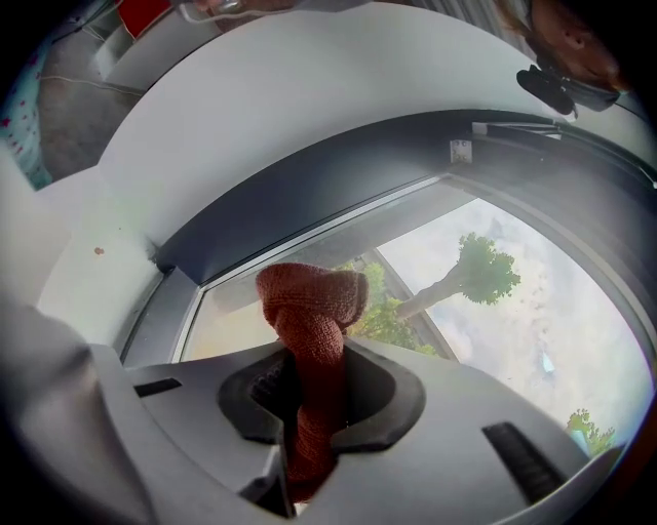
> Report the depth value at pixel <192, 328>.
~22.2 cm
> Pixel <213, 130> — depth?
~17.0 cm
> How far from pixel <192, 328> is pixel <348, 117>?
~45.9 cm
> Pixel <237, 223> is how far from the camera?
~23.2 cm
